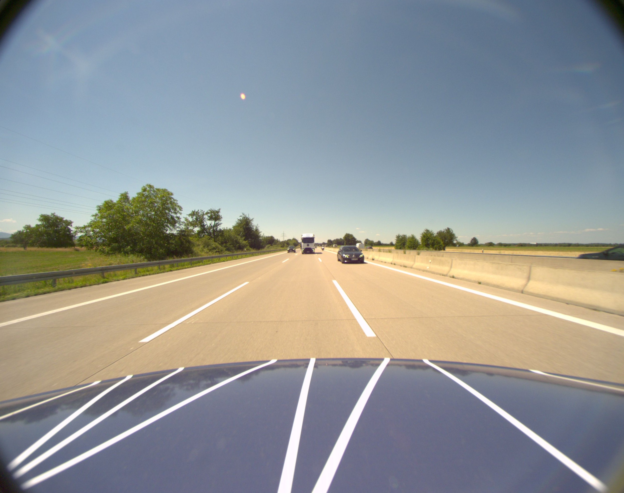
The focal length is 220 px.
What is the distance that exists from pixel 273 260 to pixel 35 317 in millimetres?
19393

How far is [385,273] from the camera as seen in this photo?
12450mm

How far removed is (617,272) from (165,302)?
43.1ft

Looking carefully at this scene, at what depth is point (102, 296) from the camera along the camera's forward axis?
26.1 ft

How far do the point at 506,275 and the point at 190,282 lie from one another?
42.3 ft

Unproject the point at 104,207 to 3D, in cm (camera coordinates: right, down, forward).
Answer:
(-2764, -548, 2895)

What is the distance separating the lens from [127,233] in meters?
26.3

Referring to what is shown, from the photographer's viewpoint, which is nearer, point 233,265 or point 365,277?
point 365,277

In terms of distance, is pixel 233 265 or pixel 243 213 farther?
pixel 243 213

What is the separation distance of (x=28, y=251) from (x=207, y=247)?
172 feet

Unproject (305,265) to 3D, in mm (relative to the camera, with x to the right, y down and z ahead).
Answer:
(-664, 1357, 18497)

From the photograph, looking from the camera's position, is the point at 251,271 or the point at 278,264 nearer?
the point at 251,271

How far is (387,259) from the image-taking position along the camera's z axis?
18100 millimetres

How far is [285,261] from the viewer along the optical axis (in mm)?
23320

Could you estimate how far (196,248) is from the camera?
126 ft

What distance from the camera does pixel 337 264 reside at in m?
18.2

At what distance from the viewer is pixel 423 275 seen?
1121 cm

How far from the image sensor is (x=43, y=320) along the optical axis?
17.7 ft

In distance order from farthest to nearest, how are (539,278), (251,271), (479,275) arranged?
(251,271) → (479,275) → (539,278)

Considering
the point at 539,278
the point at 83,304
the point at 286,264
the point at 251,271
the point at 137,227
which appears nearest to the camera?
the point at 539,278

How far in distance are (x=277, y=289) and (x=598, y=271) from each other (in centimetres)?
1008

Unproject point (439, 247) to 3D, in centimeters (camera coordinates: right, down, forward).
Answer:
(3123, -46, 5426)

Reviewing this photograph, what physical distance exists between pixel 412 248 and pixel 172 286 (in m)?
64.5
